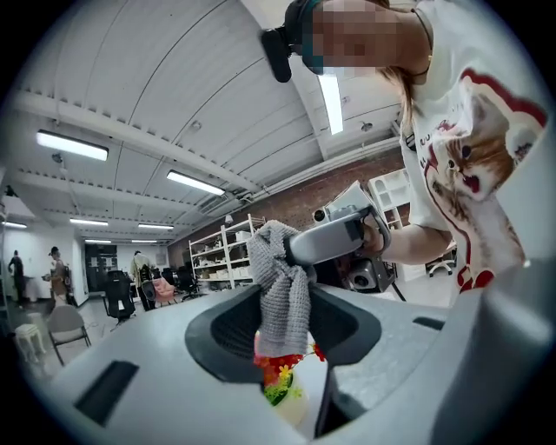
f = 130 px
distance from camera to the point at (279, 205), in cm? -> 347.9 centimeters
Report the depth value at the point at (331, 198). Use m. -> 2.901 meters
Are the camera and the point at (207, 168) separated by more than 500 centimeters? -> no
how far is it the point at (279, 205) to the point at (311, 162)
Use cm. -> 138.1 centimeters
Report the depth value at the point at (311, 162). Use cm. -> 311.2 centimeters
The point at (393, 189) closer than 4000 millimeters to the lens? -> yes
